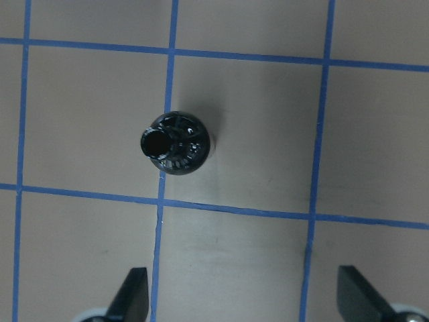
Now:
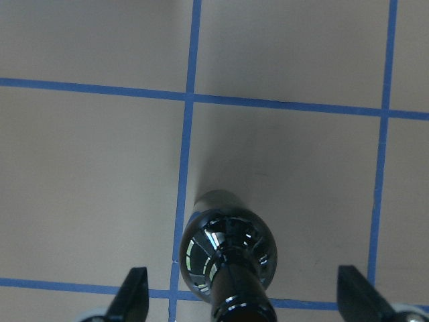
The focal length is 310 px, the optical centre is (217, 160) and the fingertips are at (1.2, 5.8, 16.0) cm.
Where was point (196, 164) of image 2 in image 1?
[177, 104]
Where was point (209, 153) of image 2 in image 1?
[186, 95]
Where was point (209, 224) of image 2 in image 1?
[164, 120]
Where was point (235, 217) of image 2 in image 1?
[186, 117]
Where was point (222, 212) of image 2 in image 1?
[178, 113]
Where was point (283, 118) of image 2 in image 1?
[244, 67]
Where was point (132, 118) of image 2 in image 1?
[129, 68]
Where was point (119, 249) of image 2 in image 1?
[120, 166]
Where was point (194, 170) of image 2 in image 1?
[175, 108]
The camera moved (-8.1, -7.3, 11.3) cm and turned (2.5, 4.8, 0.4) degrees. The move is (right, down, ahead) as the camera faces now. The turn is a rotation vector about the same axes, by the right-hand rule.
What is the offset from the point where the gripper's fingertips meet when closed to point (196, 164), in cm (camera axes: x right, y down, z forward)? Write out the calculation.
In image 1: (177, 104)
Lens distortion: small
With the camera's turn undone = (177, 104) rotated by (-2.5, -4.8, -0.4) degrees = (150, 118)
Shift in x = 150 − 196 = -46 px
Pixels from centre = 150 − 217 = -67 px
Depth = (focal length × move right − pixels from centre × move ahead) / shift = (310 × (-8.1) − (-67) × 11.3) / (-46) = (-2511 − (-757.1)) / (-46) = -1753.9 / (-46) = 38.1 cm
Right of the camera = (x − centre x) × depth / focal length = (196 − 217) × 38.1 / 310 = -2.6 cm
Down from the camera = (y − centre y) × depth / focal length = (164 − 160) × 38.1 / 310 = 0.5 cm
Offset = (right, down, depth) − fingertips = (-2.6, 0.5, 38.1) − (1.2, 5.8, 16.0) = (-3.8, -5.3, 22.1) cm
Between the fingers? no
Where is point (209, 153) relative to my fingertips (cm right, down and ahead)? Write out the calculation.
In image 1: (186, 95)
Lens distortion: small
With the camera's turn undone = (186, 95) rotated by (-2.5, -4.8, -0.4) degrees = (159, 109)
Shift in x = 159 − 209 = -50 px
Pixels from centre = 159 − 217 = -58 px
Depth = (focal length × move right − pixels from centre × move ahead) / shift = (310 × (-8.1) − (-58) × 11.3) / (-50) = (-2511 − (-655.4)) / (-50) = -1855.6 / (-50) = 37.1 cm
Right of the camera = (x − centre x) × depth / focal length = (209 − 217) × 37.1 / 310 = -1.0 cm
Down from the camera = (y − centre y) × depth / focal length = (153 − 160) × 37.1 / 310 = -0.8 cm
Offset = (right, down, depth) − fingertips = (-1.0, -0.8, 37.1) − (1.2, 5.8, 16.0) = (-2.2, -6.6, 21.1) cm
Between the fingers? no
